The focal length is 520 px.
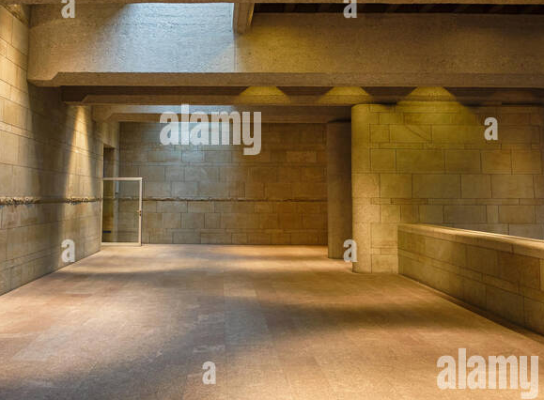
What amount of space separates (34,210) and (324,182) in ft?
36.3

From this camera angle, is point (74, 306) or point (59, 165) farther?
point (59, 165)

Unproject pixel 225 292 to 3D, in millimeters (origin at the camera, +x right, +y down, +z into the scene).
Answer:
(-771, 1435, 8187)

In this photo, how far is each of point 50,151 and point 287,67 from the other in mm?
4871

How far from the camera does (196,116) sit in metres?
14.9

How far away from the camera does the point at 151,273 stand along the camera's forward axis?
10.1 metres

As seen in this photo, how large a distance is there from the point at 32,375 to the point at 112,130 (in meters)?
12.7

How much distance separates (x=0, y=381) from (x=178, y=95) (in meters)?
7.44

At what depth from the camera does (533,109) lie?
11518 millimetres

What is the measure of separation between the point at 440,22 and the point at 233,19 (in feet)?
9.99

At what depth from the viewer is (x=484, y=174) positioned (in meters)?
11.4

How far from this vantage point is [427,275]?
9.38m

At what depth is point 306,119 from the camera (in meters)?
13.8

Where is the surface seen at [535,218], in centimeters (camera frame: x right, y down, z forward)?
(533, 34, 1152)

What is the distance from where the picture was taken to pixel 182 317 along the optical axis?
6321 mm

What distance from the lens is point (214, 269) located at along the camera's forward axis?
1103cm

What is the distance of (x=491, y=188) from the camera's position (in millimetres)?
11382

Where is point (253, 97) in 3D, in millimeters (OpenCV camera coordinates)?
(-440, -2122, 10547)

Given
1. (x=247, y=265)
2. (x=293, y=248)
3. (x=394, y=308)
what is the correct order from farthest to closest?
(x=293, y=248) > (x=247, y=265) > (x=394, y=308)

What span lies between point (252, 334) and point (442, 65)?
4.94 m

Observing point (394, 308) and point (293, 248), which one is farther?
point (293, 248)

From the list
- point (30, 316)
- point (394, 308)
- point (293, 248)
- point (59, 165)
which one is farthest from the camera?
point (293, 248)
